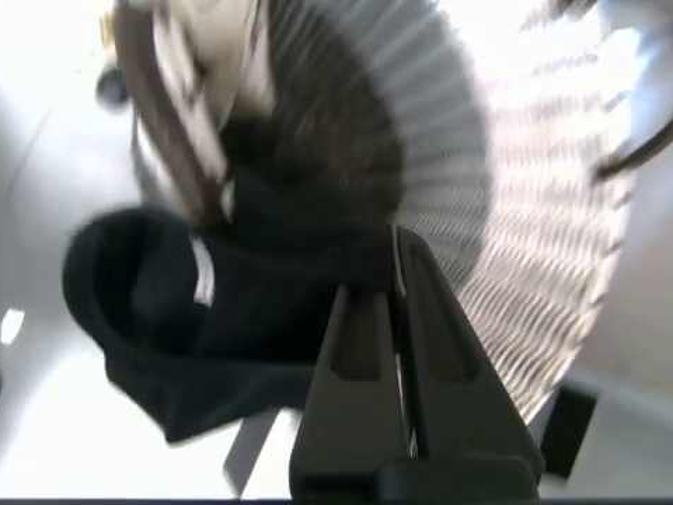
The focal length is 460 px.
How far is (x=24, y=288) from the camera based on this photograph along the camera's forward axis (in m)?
0.583

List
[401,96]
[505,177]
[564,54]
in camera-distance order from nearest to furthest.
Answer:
[564,54]
[505,177]
[401,96]

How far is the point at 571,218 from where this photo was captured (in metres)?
0.392

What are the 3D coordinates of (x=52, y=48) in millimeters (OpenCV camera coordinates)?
(-347, -250, 555)

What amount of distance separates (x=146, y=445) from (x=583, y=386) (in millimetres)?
832

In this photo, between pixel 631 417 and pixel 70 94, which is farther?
pixel 631 417

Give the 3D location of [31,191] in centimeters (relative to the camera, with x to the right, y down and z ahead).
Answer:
(-37.9, -7.6, 56.5)

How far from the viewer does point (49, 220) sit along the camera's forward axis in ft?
1.898

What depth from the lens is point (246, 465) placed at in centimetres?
68.5

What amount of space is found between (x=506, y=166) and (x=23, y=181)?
0.567 m

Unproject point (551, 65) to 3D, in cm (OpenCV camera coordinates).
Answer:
(17.5, -15.2, 36.1)

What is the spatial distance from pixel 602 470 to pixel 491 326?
805mm

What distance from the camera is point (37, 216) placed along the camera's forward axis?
1.877ft

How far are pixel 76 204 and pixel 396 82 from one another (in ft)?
1.424

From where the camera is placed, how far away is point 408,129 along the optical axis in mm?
572

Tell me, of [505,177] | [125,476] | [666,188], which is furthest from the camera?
[666,188]

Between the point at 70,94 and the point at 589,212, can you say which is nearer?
the point at 589,212

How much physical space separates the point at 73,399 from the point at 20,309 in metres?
0.146

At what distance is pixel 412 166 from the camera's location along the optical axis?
0.584 metres

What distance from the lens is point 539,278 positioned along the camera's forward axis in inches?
16.21

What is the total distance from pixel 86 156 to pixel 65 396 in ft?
1.084

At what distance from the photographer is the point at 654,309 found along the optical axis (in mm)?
849
